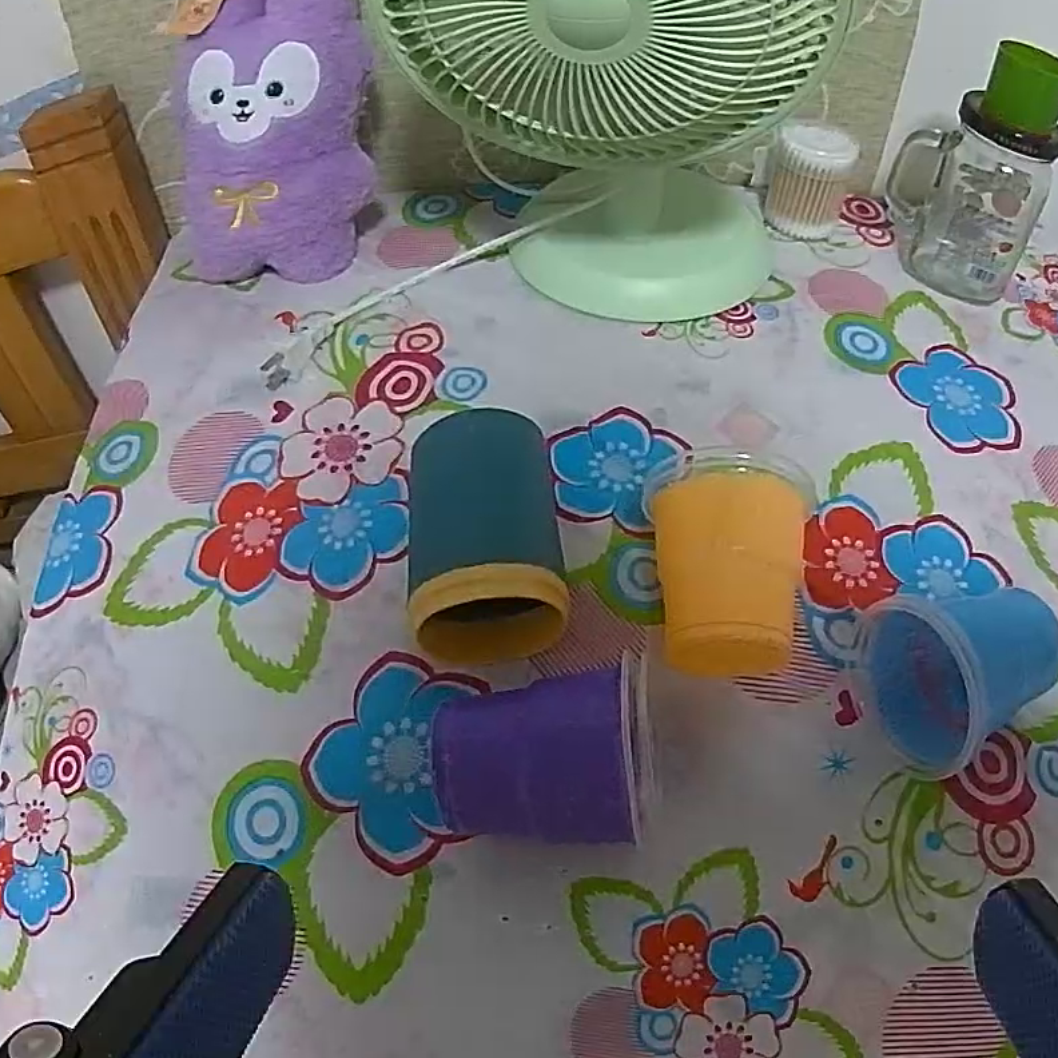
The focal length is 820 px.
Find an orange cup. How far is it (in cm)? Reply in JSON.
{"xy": [728, 516], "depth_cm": 33.4}
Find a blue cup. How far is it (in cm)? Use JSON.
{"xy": [914, 648], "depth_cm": 35.2}
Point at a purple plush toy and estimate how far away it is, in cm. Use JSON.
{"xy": [269, 87], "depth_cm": 37.8}
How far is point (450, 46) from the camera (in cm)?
29.5
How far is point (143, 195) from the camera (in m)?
0.466
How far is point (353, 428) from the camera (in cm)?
42.5
